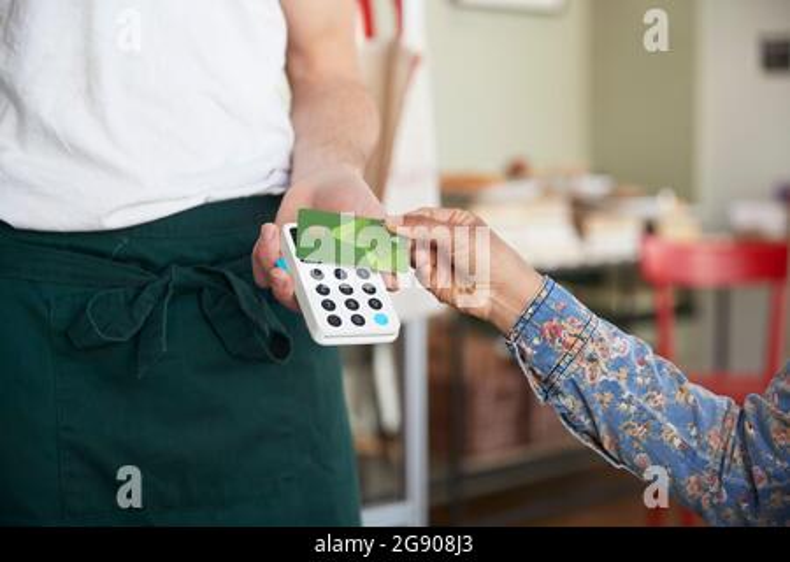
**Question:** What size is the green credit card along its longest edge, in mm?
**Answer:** My estimate is 82 millimeters.

